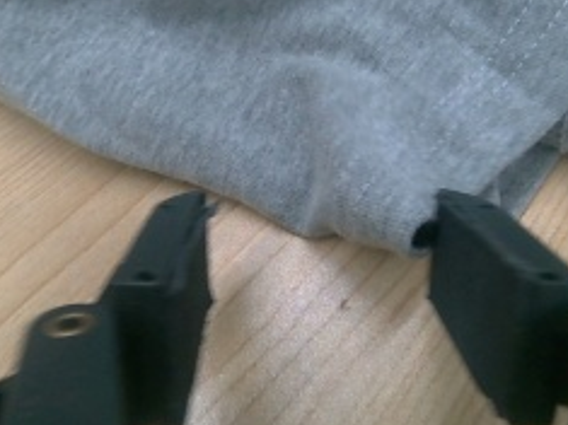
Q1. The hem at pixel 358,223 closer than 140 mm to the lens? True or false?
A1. True

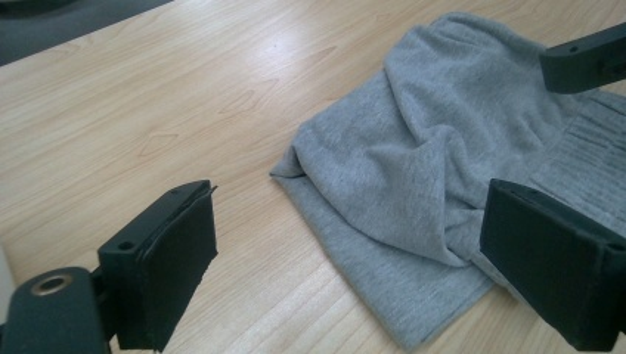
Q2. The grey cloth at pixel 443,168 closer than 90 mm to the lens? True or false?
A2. False

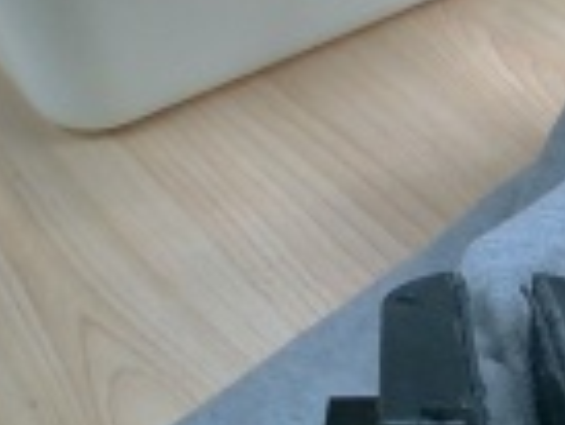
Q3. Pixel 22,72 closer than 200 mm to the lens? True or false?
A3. False

